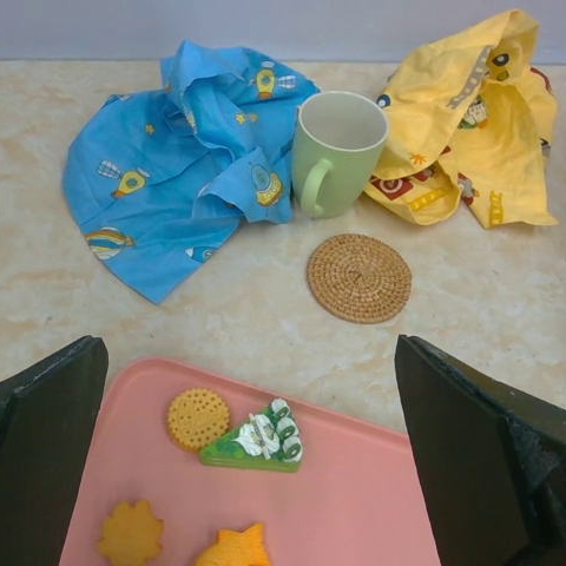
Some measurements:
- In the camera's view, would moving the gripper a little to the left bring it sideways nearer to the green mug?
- No.
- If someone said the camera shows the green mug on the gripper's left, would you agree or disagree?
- Disagree.
